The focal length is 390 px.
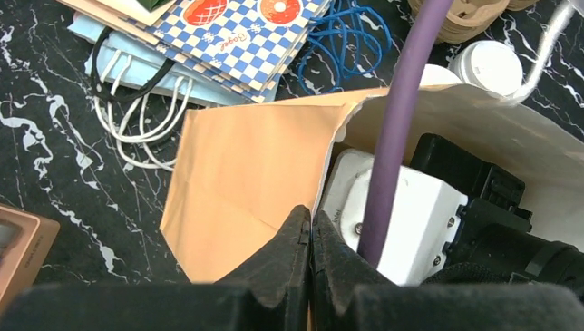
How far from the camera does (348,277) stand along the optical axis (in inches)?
3.21

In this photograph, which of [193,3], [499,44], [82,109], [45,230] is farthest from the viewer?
[499,44]

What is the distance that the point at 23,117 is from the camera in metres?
0.450

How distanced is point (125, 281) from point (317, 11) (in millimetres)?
358

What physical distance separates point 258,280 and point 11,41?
1.738 ft

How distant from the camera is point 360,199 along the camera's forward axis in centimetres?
16.0

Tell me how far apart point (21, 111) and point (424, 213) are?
0.469 m

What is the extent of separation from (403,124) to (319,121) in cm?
4.8

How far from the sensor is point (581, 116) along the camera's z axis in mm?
524

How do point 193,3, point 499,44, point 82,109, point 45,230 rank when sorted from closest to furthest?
point 45,230 → point 193,3 → point 82,109 → point 499,44

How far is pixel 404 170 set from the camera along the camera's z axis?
0.156 meters

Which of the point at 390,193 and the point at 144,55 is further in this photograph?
the point at 144,55

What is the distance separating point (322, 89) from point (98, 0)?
0.867ft

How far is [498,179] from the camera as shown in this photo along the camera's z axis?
229mm

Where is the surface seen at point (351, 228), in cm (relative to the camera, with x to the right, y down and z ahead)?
(2.5, 2.6, 16.0)

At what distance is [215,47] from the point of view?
0.409 m

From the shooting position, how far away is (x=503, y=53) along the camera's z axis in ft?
1.606

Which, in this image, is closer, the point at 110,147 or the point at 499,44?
the point at 110,147

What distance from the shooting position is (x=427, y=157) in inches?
8.05

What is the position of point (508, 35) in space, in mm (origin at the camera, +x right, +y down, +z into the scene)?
(313, -188, 545)

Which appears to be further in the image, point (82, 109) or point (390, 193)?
point (82, 109)

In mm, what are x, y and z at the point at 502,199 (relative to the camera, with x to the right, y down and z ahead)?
(133, 21, 237)

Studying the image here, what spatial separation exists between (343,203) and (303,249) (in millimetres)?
68
